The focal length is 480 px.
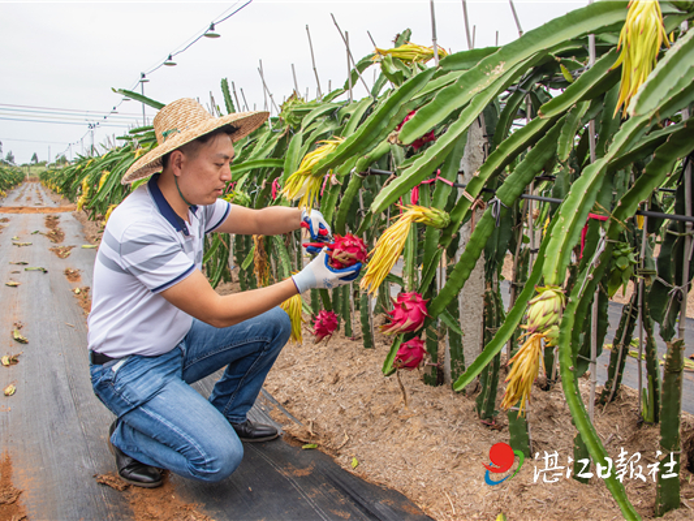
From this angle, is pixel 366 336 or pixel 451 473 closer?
pixel 451 473

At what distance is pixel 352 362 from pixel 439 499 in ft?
2.81

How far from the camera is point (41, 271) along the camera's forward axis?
13.0 ft

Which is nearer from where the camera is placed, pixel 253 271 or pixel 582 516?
pixel 582 516

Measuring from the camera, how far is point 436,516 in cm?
118

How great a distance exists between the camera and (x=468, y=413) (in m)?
1.57

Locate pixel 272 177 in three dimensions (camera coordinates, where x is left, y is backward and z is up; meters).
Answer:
(0.32, -2.10, 0.36)

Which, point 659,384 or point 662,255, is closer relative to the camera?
point 662,255

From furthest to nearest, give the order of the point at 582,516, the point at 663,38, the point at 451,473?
the point at 451,473 > the point at 582,516 > the point at 663,38

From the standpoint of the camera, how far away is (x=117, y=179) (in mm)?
4299

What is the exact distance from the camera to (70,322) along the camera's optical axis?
109 inches

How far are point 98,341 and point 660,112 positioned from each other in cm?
143

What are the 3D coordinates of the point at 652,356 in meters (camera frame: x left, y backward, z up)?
(-0.82, -1.29, -0.26)

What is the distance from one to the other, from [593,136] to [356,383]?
1.21 meters

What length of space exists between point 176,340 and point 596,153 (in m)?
1.24

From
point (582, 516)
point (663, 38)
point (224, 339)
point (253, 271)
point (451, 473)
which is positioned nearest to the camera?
point (663, 38)

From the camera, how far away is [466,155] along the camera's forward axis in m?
1.55

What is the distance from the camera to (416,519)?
1188 mm

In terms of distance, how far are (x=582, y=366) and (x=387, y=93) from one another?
1.07m

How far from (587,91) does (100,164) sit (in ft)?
18.6

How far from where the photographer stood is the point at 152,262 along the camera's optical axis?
1.25m

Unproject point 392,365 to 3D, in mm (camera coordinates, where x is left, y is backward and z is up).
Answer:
(-116, -1230, -267)

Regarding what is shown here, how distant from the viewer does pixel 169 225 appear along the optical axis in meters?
1.36
